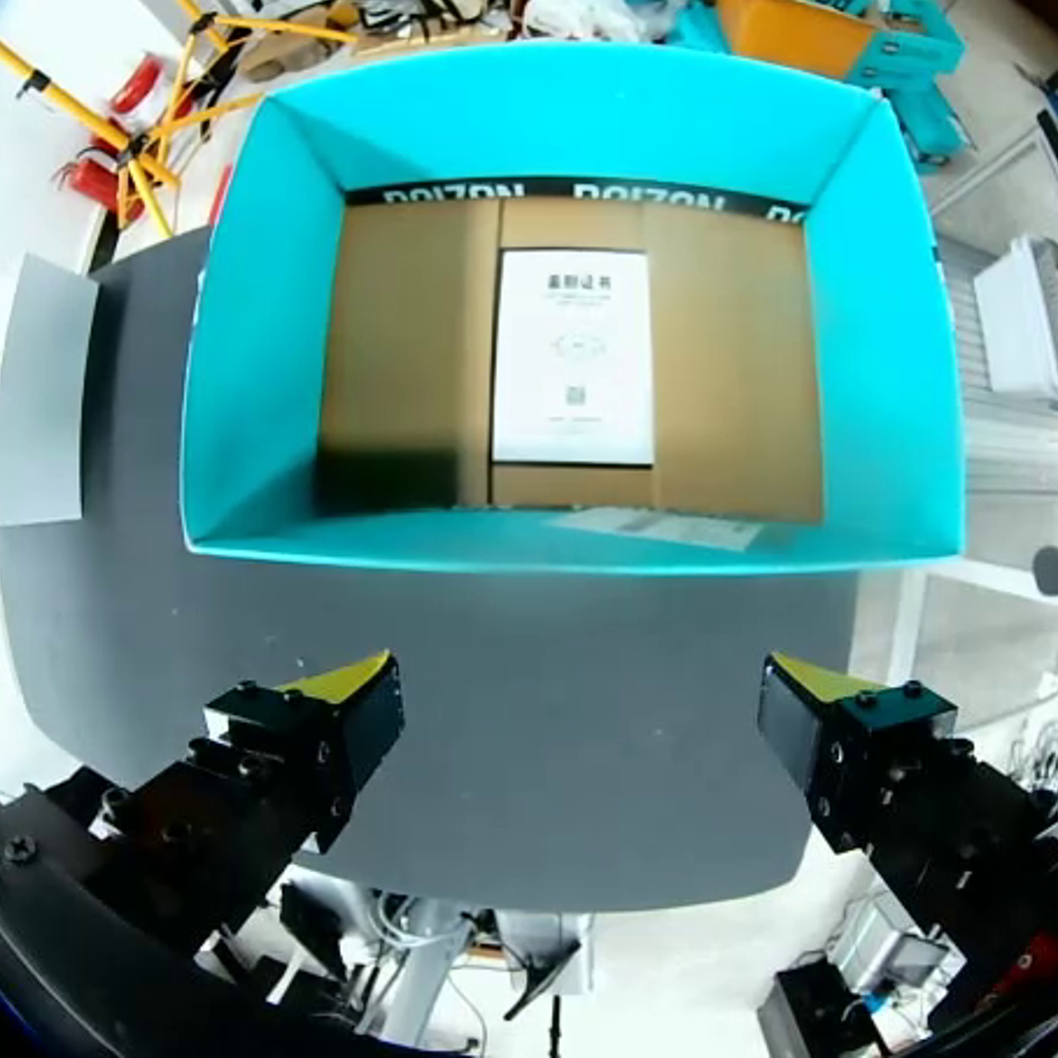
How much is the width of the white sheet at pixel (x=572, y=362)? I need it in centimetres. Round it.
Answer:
11
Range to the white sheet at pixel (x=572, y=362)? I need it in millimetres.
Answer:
343
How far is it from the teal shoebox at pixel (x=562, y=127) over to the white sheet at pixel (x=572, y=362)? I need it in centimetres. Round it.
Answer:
17
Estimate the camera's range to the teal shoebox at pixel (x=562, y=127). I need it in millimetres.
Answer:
256
